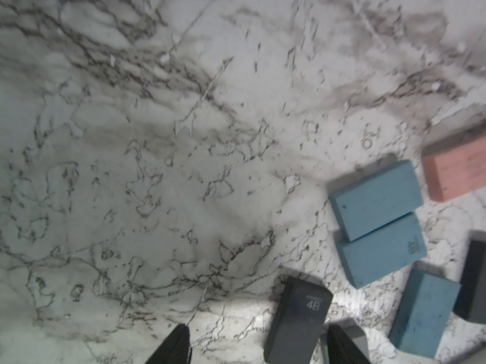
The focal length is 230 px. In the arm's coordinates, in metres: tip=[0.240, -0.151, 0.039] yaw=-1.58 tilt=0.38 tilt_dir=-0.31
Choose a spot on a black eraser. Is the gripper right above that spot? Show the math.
Black eraser: pixel (298, 322)
Where the gripper would land: (247, 295)
Offset right in the picture ≈ 0.026 m
Offset up in the picture ≈ -0.011 m
Picture right, in the arm's axes = (cos(yaw), sin(yaw)) = (cos(-1.58), sin(-1.58)) = (-0.009, -1.000)
Picture up, in the arm's axes = (-sin(yaw), cos(yaw)) = (1.000, -0.009)
Move = offset right × picture right + offset up × picture up = 0.026 × (-0.009, -1.000) + (-0.011) × (1.000, -0.009) = (-0.011, -0.026) m
Goal = tip + move = (0.240, -0.151) + (-0.011, -0.026) = (0.229, -0.177) m
Distance to move = √((-0.011)² + (-0.026)²) = 0.028 m
Lined up (within 0.02 m)? 0.028 ≥ 0.02, so no
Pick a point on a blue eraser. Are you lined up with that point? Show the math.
Blue eraser: pixel (367, 205)
Where the gripper would land: (247, 295)
Offset right in the picture ≈ 0.061 m
Offset up in the picture ≈ 0.048 m
Picture right, in the arm's axes = (cos(yaw), sin(yaw)) = (cos(-1.58), sin(-1.58)) = (-0.009, -1.000)
Picture up, in the arm's axes = (-sin(yaw), cos(yaw)) = (1.000, -0.009)
Move = offset right × picture right + offset up × picture up = 0.061 × (-0.009, -1.000) + 0.048 × (1.000, -0.009) = (0.047, -0.061) m
Goal = tip + move = (0.240, -0.151) + (0.047, -0.061) = (0.287, -0.212) m
Distance to move = √(0.047² + (-0.061)²) = 0.077 m
Lined up (within 0.02 m)? 0.077 ≥ 0.02, so no
